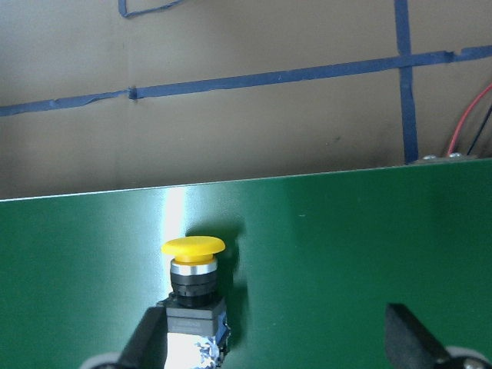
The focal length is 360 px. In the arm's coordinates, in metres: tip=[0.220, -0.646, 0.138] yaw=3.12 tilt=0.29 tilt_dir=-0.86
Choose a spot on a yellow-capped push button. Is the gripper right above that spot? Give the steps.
Yellow-capped push button: pixel (195, 250)
Where the gripper would land: (288, 285)
Error right in the image ≈ -0.056 m
Error up in the image ≈ 0.024 m
Image right, in the arm's axes = (cos(yaw), sin(yaw)) = (cos(3.12), sin(3.12)) = (-1.000, 0.022)
Image up, in the arm's axes = (-sin(yaw), cos(yaw)) = (-0.022, -1.000)
Move = error right * image right + error up * image up = -0.056 * (-1.000, 0.022) + 0.024 * (-0.022, -1.000) = (0.055, -0.025) m
New position = tip + move = (0.220, -0.646) + (0.055, -0.025) = (0.275, -0.671) m
Distance to move = sqrt(0.055^2 + (-0.025)^2) = 0.060 m
Lined up (within 0.02 m)? 0.060 >= 0.02, so no
